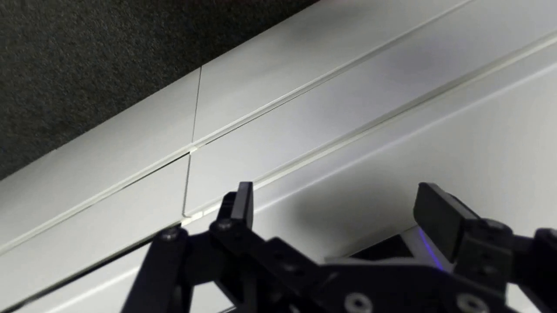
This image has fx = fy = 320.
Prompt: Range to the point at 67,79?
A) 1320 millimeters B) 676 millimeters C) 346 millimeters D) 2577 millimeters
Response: A)

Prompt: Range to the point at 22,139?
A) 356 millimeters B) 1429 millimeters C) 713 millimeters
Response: B)

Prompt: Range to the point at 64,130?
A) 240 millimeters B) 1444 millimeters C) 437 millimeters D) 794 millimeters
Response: B)

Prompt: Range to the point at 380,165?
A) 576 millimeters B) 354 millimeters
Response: B)

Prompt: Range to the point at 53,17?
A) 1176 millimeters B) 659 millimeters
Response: A)

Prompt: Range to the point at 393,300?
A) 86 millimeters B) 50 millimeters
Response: A)

